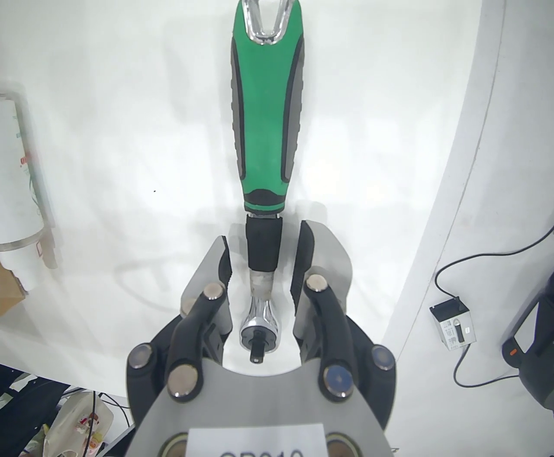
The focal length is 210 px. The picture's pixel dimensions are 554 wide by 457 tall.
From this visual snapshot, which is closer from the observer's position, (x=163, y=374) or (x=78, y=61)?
(x=163, y=374)

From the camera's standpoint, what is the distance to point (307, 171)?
0.386 feet

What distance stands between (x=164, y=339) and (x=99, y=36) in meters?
0.146

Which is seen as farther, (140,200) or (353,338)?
(140,200)

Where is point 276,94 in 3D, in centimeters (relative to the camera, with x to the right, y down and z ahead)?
(0.1, -4.9, 7.8)

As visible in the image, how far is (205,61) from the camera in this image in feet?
0.320

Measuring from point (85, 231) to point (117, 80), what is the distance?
108mm

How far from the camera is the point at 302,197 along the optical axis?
0.125 metres

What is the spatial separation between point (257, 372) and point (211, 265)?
17.0 centimetres

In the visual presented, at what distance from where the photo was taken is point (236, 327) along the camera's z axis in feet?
0.598

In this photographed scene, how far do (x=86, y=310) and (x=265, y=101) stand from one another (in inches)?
9.54

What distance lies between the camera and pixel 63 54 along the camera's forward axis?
97mm

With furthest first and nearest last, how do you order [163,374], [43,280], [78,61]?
[43,280] > [78,61] > [163,374]

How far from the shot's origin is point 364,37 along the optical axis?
0.290 feet

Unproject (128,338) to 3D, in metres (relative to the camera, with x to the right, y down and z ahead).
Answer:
(-0.144, 0.112, 0.202)

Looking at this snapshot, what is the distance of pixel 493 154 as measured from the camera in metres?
0.682

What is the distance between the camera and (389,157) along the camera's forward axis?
4.36 inches
